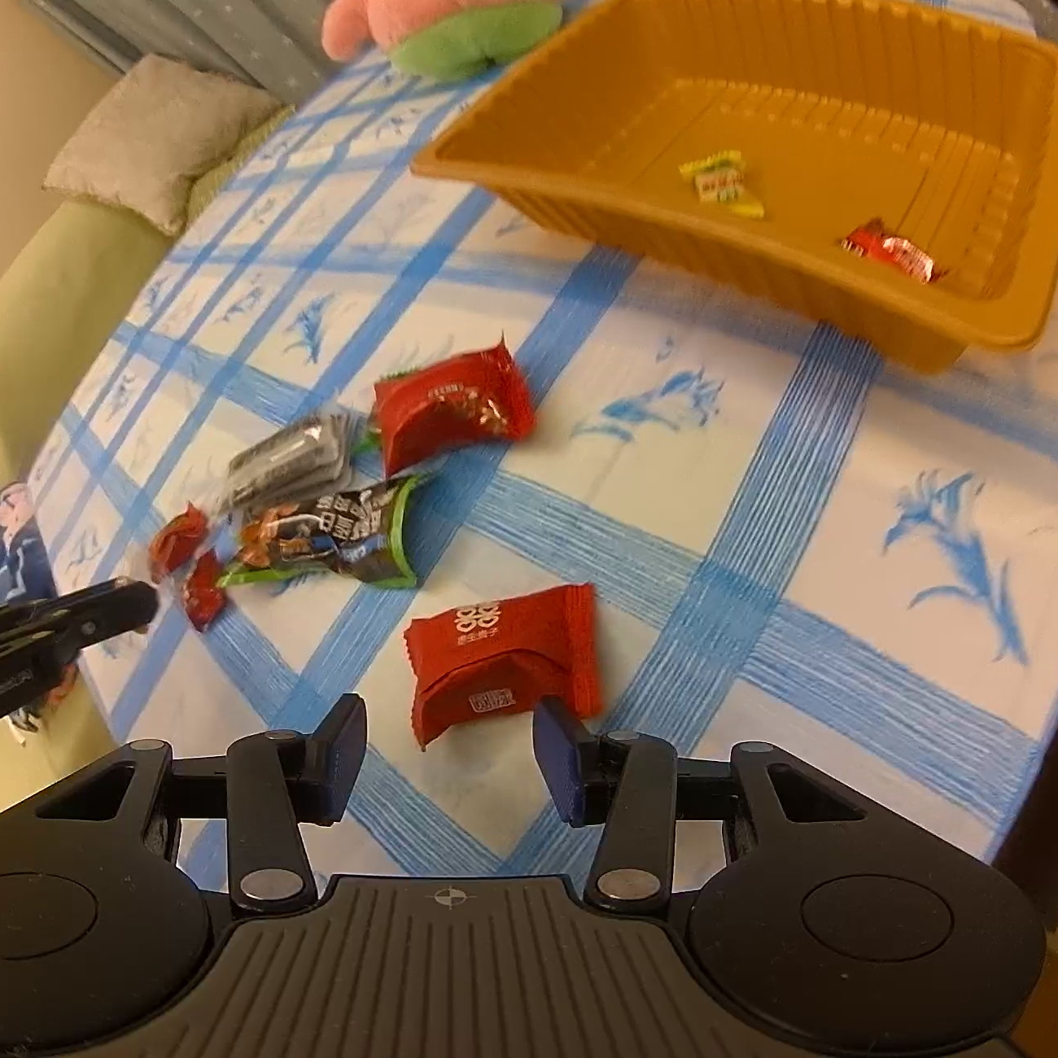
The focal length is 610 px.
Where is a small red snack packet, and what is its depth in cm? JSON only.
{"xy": [489, 659], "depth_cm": 17.4}
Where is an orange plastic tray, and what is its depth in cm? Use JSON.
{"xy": [864, 130], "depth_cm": 18.8}
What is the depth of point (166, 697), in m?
0.293
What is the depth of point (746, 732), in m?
0.152
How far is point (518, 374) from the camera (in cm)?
22.8
